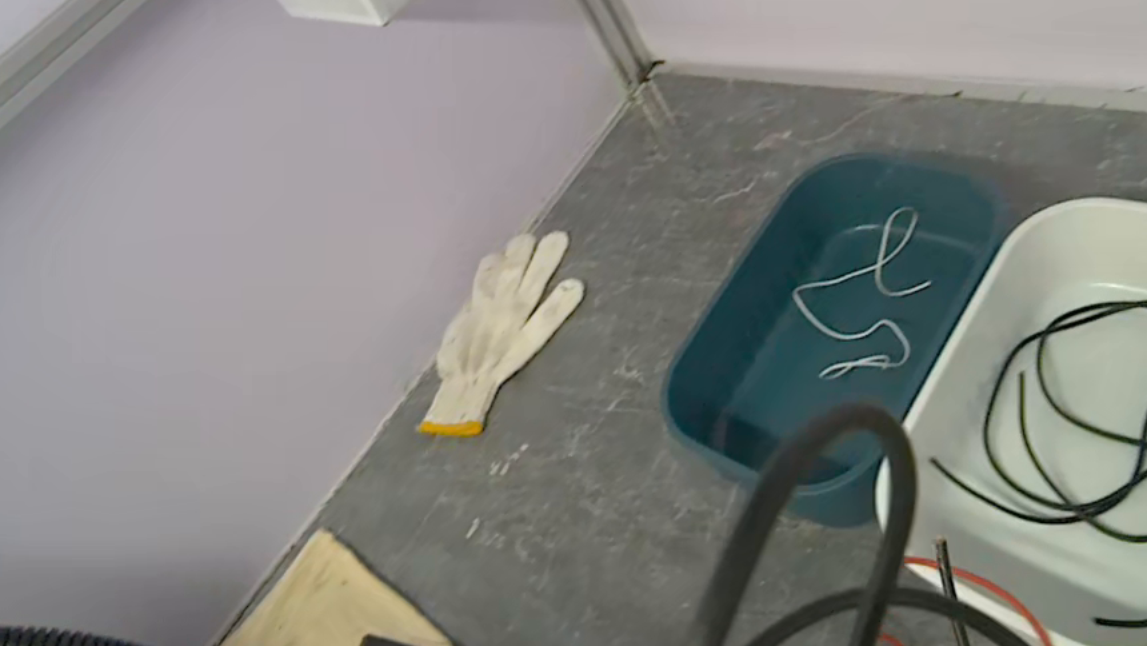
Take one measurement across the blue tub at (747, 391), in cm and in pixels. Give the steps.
True span ≈ 24.5 cm
Opposite edges: (730, 476), (932, 165)
Apparent span = sqrt((932 - 730)^2 + (476 - 165)^2) = 371 px
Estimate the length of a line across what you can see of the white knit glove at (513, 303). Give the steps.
True span ≈ 20.8 cm
Opposite edges: (420, 425), (565, 237)
Apparent span = sqrt((565 - 420)^2 + (425 - 237)^2) = 237 px
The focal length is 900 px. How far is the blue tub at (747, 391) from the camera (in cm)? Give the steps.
Distance = focal length * true span / apparent span = 900 * 24.5 / 371 = 59.4 cm
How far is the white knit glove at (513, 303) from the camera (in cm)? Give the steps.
Distance = focal length * true span / apparent span = 900 * 20.8 / 237 = 79.0 cm
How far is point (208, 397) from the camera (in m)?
0.753
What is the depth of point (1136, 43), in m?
0.657
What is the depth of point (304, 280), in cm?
79.8
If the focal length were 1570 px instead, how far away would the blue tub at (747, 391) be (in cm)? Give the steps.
Distance = focal length * true span / apparent span = 1570 * 24.5 / 371 = 103.7 cm
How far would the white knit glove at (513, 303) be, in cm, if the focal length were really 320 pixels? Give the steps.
Distance = focal length * true span / apparent span = 320 * 20.8 / 237 = 28.1 cm
